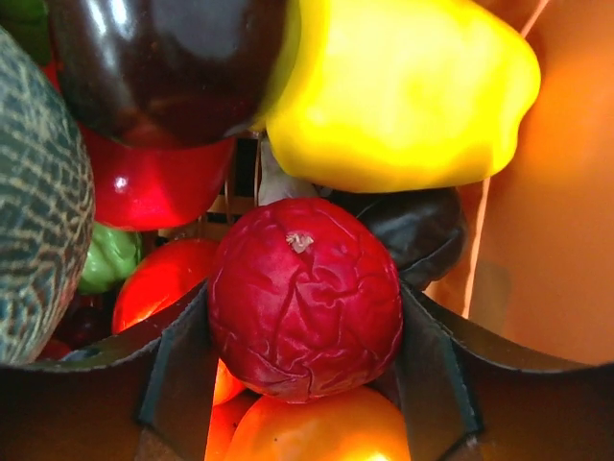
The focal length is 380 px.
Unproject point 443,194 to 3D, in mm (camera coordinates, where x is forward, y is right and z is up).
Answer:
(148, 53, 16)

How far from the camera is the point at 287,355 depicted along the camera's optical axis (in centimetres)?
9.4

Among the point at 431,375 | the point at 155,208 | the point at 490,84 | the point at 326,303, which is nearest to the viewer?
the point at 431,375

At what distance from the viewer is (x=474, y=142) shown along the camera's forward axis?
4.83 inches

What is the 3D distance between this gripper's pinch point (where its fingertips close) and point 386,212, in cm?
4.2

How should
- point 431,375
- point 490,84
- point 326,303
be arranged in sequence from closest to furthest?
1. point 431,375
2. point 326,303
3. point 490,84

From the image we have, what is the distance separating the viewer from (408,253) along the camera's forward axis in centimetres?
14.9

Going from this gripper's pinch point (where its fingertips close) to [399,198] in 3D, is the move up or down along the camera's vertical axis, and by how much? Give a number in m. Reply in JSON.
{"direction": "up", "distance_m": 0.034}

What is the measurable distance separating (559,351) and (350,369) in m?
0.071

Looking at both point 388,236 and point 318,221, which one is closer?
point 318,221

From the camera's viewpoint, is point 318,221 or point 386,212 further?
point 386,212

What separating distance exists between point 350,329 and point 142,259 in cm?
11.8

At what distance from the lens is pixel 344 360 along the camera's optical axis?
97 millimetres

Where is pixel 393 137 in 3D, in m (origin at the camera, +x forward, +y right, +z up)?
(0.118, 0.026, 0.030)

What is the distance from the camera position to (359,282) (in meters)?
0.101

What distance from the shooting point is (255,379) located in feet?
0.323

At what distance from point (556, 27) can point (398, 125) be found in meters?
0.066

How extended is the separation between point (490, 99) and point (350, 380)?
0.098m

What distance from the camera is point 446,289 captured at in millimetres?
180

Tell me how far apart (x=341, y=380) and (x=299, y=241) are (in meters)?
0.039

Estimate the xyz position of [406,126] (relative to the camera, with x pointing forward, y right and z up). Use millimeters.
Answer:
(117, 30, 34)

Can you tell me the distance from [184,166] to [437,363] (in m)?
0.109

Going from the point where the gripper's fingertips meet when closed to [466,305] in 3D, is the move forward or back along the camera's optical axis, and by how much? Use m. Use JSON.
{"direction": "forward", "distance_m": 0.019}

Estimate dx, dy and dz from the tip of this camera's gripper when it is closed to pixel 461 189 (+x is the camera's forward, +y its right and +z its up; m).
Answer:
(0.018, 0.069, 0.039)

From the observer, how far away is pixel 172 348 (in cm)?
7.9

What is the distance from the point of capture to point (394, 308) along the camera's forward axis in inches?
4.29
